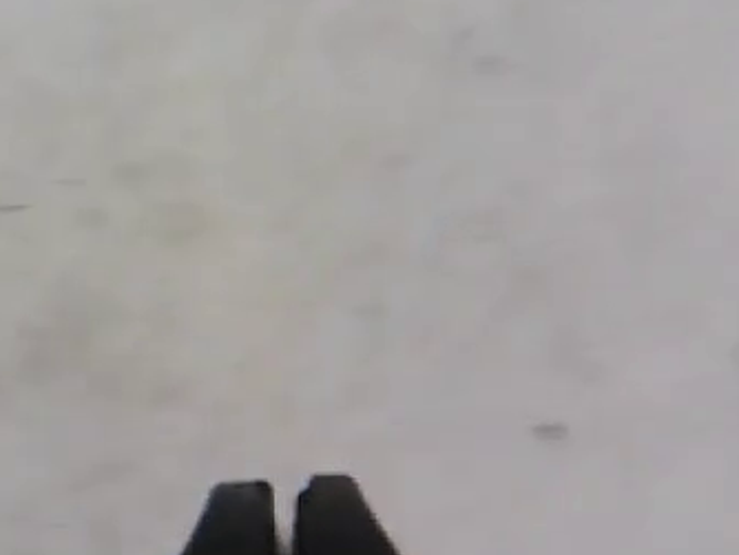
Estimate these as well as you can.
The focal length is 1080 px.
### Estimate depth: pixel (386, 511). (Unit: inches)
about 9.5 in

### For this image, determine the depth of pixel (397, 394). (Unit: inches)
about 9.7 in

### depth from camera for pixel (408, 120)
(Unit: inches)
about 10.3 in

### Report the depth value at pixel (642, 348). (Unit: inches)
about 8.8 in

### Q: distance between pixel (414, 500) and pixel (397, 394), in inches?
about 0.9 in

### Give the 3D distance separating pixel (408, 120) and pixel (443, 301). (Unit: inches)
about 1.8 in

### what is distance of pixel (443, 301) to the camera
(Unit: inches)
about 9.7 in

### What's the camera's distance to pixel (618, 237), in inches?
about 9.0 in

